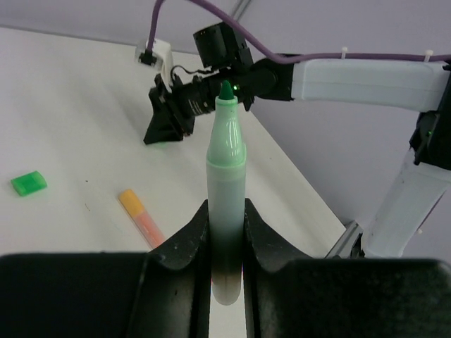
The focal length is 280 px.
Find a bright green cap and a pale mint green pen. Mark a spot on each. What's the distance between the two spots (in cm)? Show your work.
Bright green cap: at (32, 182), depth ≈ 35.5 cm
Pale mint green pen: at (226, 154), depth ≈ 9.3 cm
Difference across the image ≈ 25.7 cm
Depth difference = 35.5 - 9.3 = 26.2 cm
Distance = √(difference across the image² + depth difference²) = √(25.7² + 26.2²) = 36.7 cm
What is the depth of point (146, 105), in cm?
59.9
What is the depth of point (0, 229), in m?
0.316
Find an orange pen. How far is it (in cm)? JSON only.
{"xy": [129, 198], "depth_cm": 41.8}
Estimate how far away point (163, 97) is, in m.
0.427
